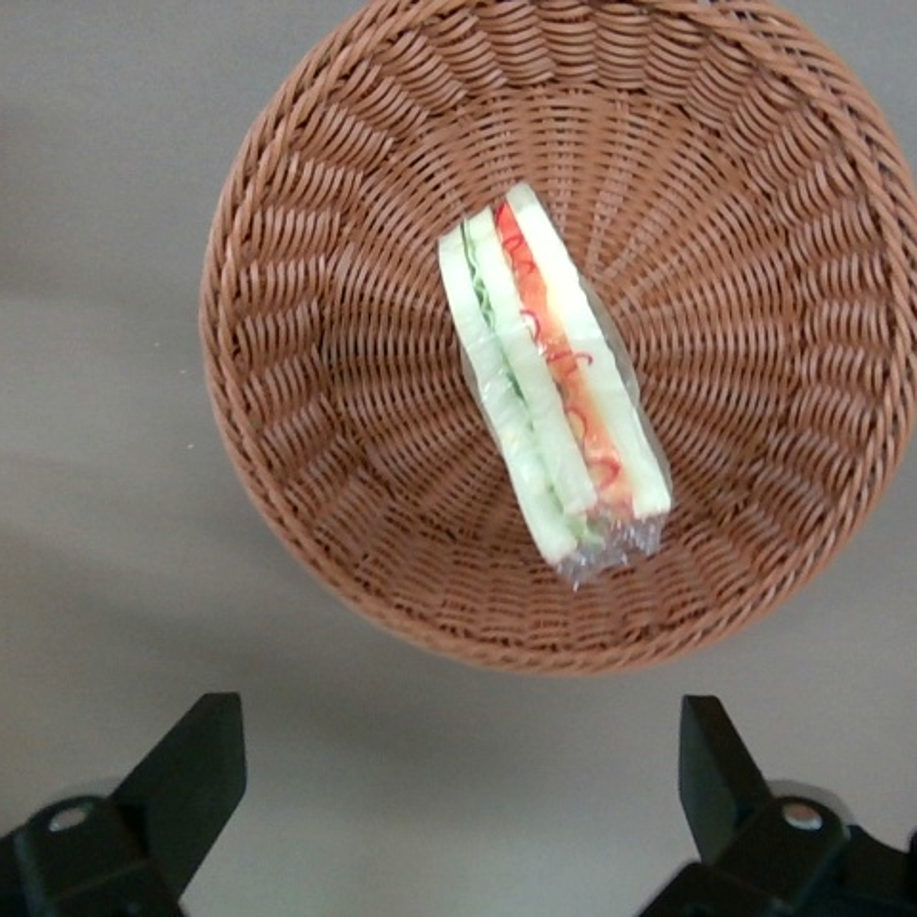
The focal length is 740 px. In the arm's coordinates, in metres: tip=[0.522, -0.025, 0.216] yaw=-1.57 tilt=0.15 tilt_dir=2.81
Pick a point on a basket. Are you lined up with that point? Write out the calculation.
Basket: pixel (715, 167)
Spot straight below the gripper: (516, 443)
Error right in the picture ≈ 0.086 m
Error up in the picture ≈ 0.125 m
Picture right, in the arm's axes = (cos(yaw), sin(yaw)) = (cos(-1.57), sin(-1.57)) = (0.001, -1.000)
Picture up, in the arm's axes = (-sin(yaw), cos(yaw)) = (1.000, 0.001)
Move = error right × picture right + error up × picture up = 0.086 × (0.001, -1.000) + 0.125 × (1.000, 0.001) = (0.125, -0.086) m
Target = tip + move = (0.522, -0.025) + (0.125, -0.086) = (0.647, -0.111) m
Distance to move = √(0.125² + (-0.086)²) = 0.152 m
Lined up (within 0.02 m)? 0.152 ≥ 0.02, so no
